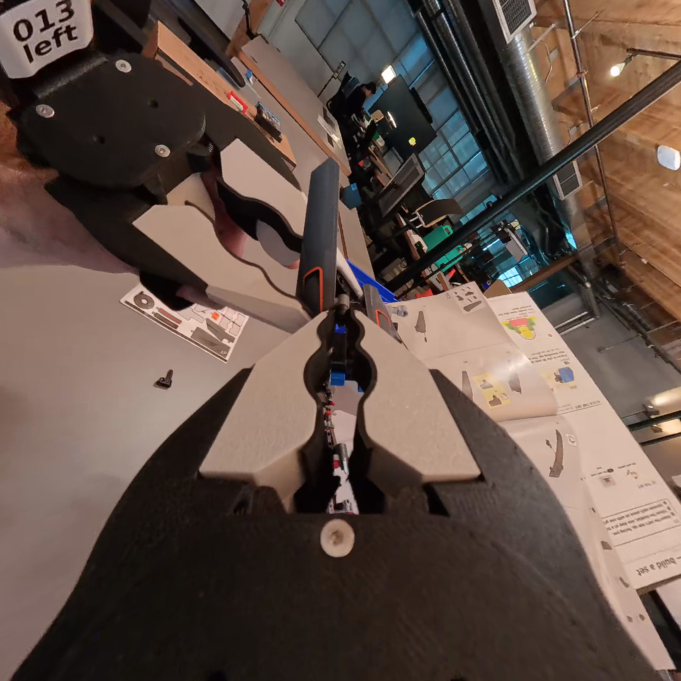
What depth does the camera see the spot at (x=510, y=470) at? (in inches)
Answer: Depth: 2.5in.
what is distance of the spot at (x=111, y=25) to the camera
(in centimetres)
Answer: 59.8cm.
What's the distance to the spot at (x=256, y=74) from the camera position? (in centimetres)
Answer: 137.1cm from the camera.
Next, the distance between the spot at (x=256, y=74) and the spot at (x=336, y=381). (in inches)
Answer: Estimated: 72.0in.
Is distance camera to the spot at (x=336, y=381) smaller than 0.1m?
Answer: No.
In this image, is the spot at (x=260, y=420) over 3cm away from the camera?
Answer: Yes.
